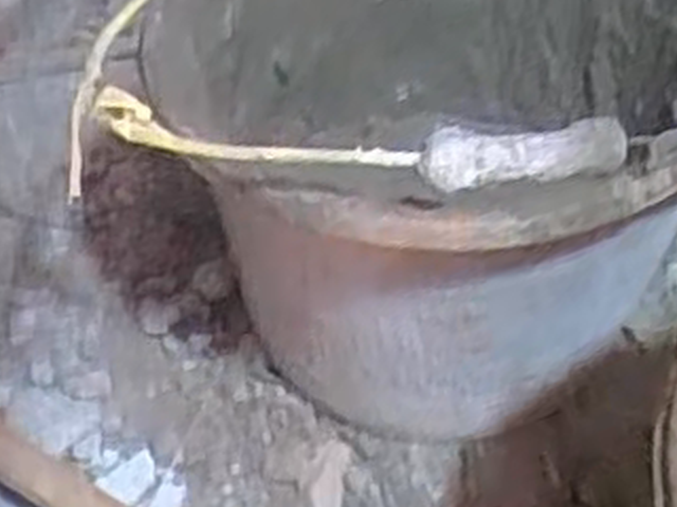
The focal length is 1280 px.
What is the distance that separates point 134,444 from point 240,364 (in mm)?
71

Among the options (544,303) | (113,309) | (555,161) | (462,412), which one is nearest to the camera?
(555,161)

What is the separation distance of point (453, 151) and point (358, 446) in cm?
22.3

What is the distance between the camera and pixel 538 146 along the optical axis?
462 mm

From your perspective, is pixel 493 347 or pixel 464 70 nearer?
pixel 493 347

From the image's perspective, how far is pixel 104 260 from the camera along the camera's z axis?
2.325 ft

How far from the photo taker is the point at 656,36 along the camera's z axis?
65.4cm

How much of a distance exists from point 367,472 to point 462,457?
48 mm

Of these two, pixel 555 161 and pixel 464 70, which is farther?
pixel 464 70

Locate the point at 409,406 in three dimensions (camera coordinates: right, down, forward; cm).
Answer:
(3.3, 7.3, 60.5)

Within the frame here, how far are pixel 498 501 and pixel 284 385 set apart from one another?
122mm

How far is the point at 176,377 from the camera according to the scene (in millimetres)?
649

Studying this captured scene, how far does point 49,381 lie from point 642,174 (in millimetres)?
311

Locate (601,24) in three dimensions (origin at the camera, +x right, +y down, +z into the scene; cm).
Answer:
(13.7, -12.0, 67.5)

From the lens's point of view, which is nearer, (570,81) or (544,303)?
(544,303)

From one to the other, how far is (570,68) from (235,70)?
0.624ft

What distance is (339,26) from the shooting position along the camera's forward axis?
687 millimetres

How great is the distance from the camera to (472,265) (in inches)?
20.23

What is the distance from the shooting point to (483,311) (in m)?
0.534

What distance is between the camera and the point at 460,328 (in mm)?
545

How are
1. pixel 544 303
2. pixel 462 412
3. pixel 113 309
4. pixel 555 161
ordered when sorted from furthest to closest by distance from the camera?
pixel 113 309 > pixel 462 412 > pixel 544 303 > pixel 555 161

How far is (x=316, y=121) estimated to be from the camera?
2.308 feet

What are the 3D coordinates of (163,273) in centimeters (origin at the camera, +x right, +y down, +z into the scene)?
(-9.6, 1.1, 69.9)
